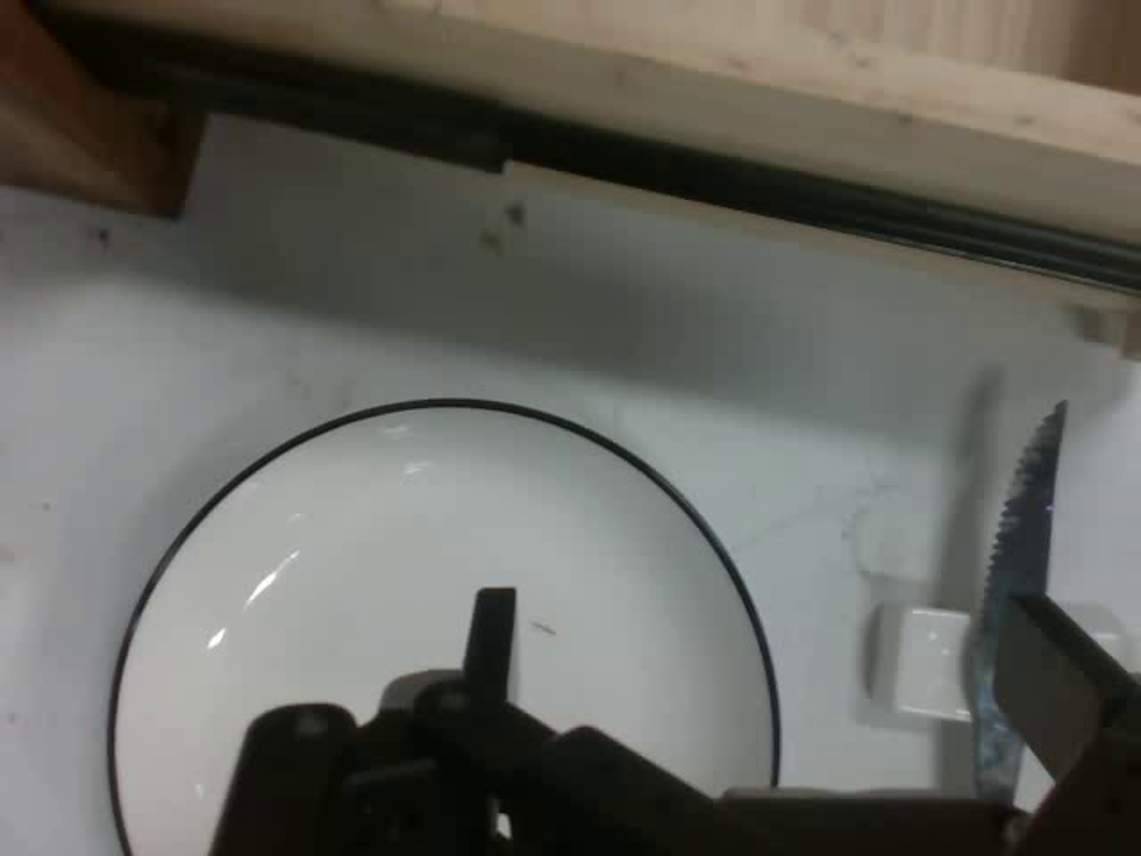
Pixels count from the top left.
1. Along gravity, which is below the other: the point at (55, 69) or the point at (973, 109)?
point at (55, 69)
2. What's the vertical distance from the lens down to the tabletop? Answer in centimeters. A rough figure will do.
32
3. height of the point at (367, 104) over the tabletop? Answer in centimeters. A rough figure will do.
7
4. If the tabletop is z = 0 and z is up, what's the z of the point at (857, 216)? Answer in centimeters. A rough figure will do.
6
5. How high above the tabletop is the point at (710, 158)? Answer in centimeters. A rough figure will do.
6
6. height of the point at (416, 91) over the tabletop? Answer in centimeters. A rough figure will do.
7
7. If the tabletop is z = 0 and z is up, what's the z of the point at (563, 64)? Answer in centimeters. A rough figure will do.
10
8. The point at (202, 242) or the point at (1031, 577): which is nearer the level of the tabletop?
point at (202, 242)
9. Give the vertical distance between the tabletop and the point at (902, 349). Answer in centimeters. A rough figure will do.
0
